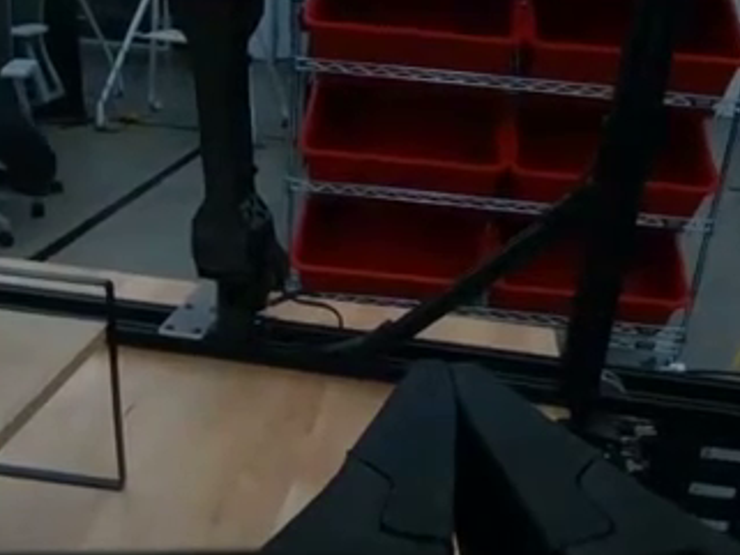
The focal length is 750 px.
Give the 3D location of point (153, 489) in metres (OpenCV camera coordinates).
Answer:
(-0.178, 0.175, 0.618)

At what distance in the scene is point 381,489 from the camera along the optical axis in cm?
6.8

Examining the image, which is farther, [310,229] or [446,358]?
[310,229]

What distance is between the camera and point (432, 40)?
1.859 meters

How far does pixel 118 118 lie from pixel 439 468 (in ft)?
17.418

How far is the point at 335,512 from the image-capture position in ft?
0.211

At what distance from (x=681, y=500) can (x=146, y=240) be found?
2769mm

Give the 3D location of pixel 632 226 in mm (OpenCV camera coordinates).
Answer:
(233, -45, 657)

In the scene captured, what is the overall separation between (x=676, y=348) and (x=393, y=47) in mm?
1127

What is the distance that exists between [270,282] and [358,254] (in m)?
1.236

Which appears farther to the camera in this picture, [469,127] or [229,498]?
[469,127]

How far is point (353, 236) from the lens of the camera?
6.684 ft

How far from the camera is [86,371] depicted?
2.554 feet

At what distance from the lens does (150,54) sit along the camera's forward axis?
16.376 ft

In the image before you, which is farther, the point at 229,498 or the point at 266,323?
the point at 266,323

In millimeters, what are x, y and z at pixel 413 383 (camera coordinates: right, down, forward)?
(6, 14, 98)

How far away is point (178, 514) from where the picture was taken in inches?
23.30

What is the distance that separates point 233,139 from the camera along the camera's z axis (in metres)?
0.679

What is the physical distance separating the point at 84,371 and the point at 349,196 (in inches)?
52.31

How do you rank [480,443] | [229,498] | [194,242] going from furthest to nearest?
[194,242] > [229,498] > [480,443]

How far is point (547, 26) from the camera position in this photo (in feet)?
6.520

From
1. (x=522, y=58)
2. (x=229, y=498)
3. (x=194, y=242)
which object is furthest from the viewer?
(x=522, y=58)

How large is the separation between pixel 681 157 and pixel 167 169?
2.882m
